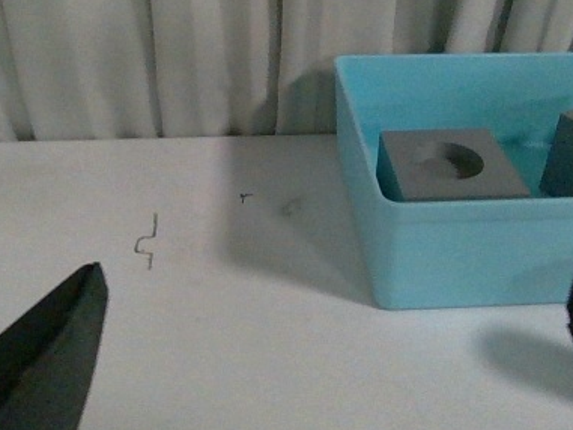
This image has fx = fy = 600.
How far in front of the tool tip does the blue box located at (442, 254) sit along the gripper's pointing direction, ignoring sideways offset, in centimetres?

23.2

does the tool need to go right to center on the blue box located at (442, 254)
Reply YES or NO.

YES

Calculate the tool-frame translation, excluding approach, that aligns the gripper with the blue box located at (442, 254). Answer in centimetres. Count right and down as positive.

10.6, 19.4

